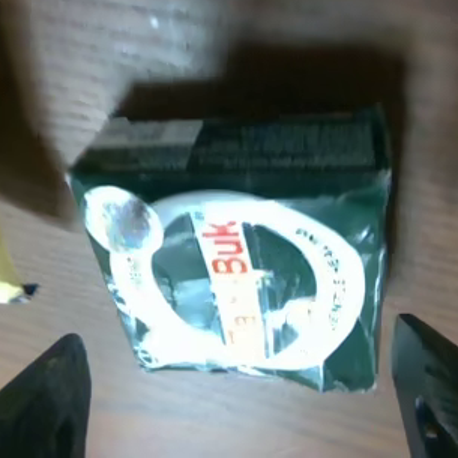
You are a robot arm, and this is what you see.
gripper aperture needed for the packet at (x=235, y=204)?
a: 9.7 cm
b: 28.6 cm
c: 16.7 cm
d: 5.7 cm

d

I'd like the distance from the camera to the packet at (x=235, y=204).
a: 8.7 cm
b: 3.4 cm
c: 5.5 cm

a

